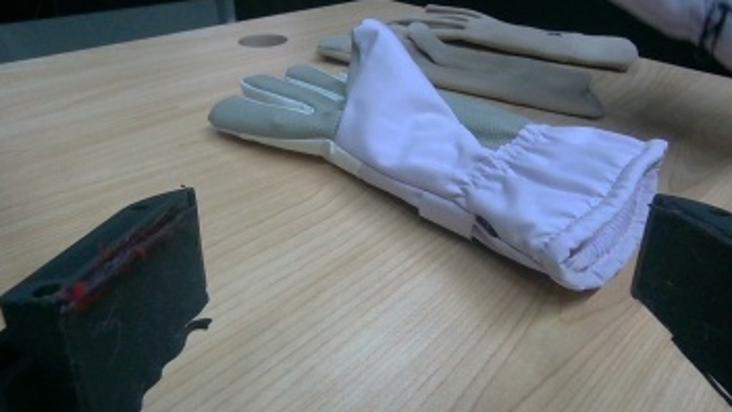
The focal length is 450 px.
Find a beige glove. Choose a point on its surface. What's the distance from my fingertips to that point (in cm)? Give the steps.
Where the fingertips would meet: at (415, 223), depth ≈ 11.4 cm
Beige glove: at (602, 53), depth ≈ 41.5 cm
Forward = object depth - fingertip depth = 41.5 - 11.4 = 30.1 cm
Right of the fingertips ≈ 19.9 cm
Down from the fingertips ≈ -13.8 cm
Distance = sqrt(forward^2 + right^2 + down^2) = sqrt(30.1^2 + 19.9^2 + (-13.8)^2) = 38.6 cm
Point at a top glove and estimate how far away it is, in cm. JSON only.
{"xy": [545, 198], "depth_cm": 17.5}
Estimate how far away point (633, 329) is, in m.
0.16
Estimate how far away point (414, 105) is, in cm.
23.2
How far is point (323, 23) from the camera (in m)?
0.53
